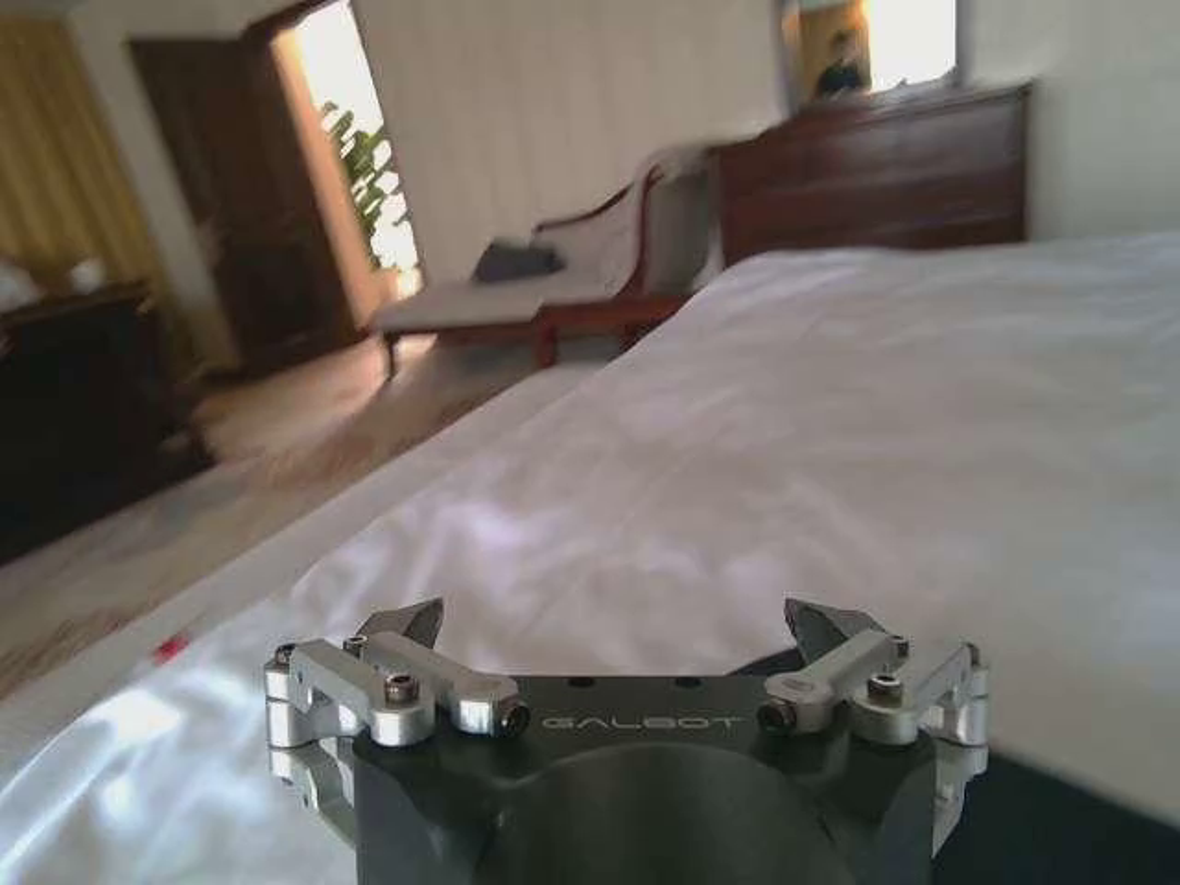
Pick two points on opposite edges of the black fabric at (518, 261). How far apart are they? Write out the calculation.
True span ≈ 44.8 cm
Edges: (478, 261), (563, 261)
Apparent span = 563 - 478 = 85 px
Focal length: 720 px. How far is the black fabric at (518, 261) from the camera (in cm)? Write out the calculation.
Depth = focal length * true span / apparent span = 720 * 44.8 / 85 = 379.5 cm
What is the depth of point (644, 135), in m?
3.490
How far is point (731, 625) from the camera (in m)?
0.460
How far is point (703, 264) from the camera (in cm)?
346.0
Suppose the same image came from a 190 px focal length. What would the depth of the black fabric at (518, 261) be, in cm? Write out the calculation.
Depth = focal length * true span / apparent span = 190 * 44.8 / 85 = 100.1 cm
